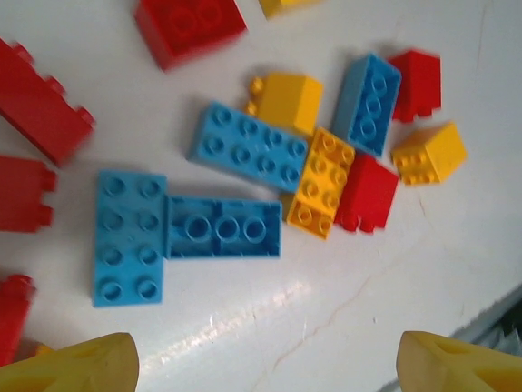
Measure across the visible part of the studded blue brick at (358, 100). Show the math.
Real span ≈ 3.8 cm
Endpoints: (339, 95), (393, 110)
Span in the image = sqrt((393 - 339)^2 + (110 - 95)^2) = 56 px
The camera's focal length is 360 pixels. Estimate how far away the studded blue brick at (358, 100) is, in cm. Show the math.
Depth = focal length * real span / span in the image = 360 * 3.8 / 56 = 24.4 cm
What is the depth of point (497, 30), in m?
0.340
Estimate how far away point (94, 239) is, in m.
0.178
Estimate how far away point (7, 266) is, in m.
0.161
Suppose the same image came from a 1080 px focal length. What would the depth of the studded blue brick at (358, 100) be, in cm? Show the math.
Depth = focal length * real span / span in the image = 1080 * 3.8 / 56 = 73.3 cm
